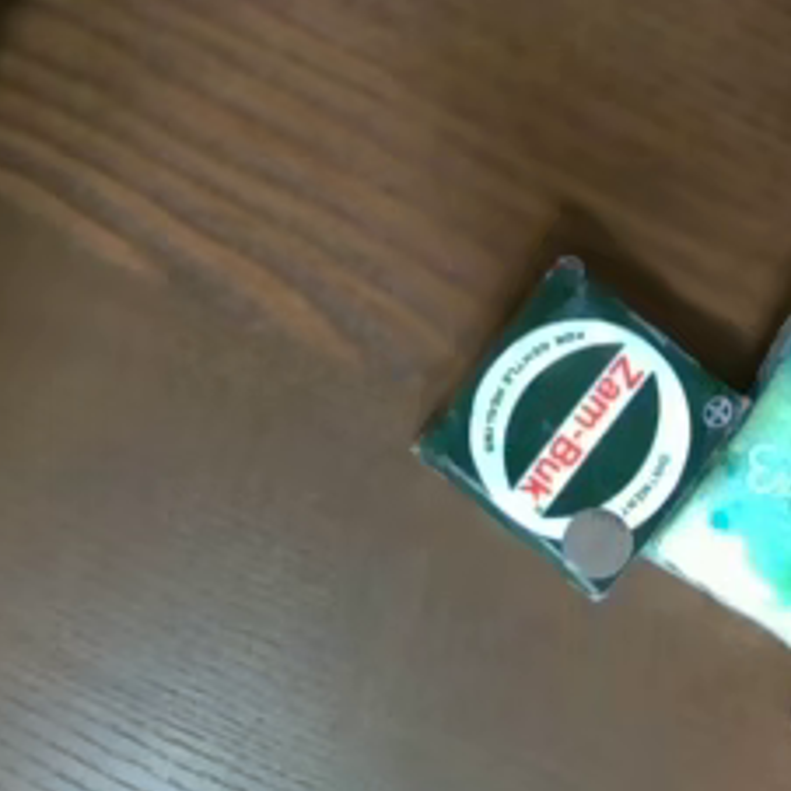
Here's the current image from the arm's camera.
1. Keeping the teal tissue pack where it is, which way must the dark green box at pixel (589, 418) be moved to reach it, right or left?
Right
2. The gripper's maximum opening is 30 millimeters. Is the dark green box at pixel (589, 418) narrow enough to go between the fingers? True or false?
False
